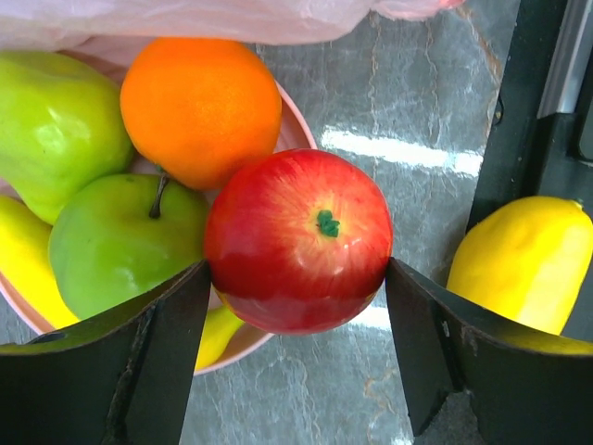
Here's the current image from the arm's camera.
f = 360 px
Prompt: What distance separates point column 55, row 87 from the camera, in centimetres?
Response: 15.9 centimetres, roughly.

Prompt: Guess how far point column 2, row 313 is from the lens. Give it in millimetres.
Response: Approximately 238 millimetres.

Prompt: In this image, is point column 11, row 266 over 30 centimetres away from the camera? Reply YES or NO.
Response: NO

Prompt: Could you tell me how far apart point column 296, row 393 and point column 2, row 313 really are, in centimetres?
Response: I'd say 20.2 centimetres.

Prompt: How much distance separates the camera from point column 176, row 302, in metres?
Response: The camera is 0.108 metres from point column 176, row 302.

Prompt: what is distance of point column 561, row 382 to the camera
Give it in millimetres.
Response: Around 50 millimetres.

